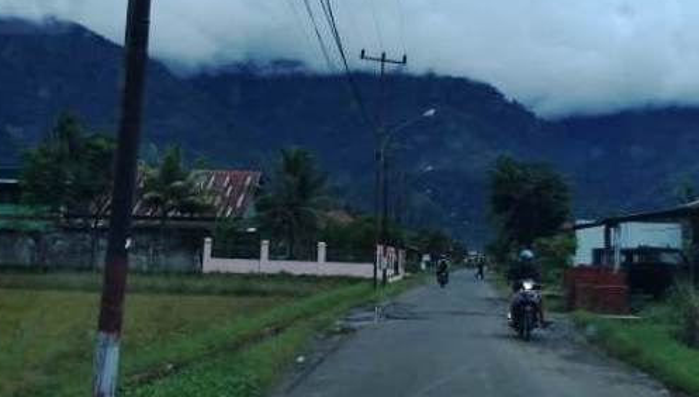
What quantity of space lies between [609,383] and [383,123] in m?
38.8

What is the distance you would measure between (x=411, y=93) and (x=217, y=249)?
54.0ft

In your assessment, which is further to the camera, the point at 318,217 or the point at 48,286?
the point at 318,217

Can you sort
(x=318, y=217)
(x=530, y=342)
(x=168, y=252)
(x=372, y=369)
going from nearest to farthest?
(x=372, y=369) < (x=530, y=342) < (x=168, y=252) < (x=318, y=217)

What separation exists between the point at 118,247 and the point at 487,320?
866 inches

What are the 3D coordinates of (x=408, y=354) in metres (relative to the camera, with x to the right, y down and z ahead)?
(1.02, 2.67, 20.83)

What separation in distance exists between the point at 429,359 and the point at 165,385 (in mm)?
6221

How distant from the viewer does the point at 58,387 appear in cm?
1508

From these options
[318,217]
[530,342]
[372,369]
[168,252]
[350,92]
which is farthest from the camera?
[318,217]

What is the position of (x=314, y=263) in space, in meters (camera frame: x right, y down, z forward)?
(-1.91, 3.55, 65.66)

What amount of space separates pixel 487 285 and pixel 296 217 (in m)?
12.8

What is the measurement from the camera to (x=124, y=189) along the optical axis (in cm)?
1113

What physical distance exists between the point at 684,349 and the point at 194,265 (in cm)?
4243

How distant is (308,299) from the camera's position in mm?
39834

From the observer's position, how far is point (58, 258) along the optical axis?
2277 inches

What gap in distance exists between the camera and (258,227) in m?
72.9

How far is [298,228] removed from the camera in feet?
238

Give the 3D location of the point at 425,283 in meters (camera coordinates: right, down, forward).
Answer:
(4.65, 5.21, 74.07)

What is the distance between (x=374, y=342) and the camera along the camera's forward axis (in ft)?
77.2

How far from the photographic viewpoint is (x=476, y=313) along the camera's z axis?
35.9 meters

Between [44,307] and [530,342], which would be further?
[44,307]

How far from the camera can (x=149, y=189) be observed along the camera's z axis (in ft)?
224

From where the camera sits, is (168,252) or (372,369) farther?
(168,252)
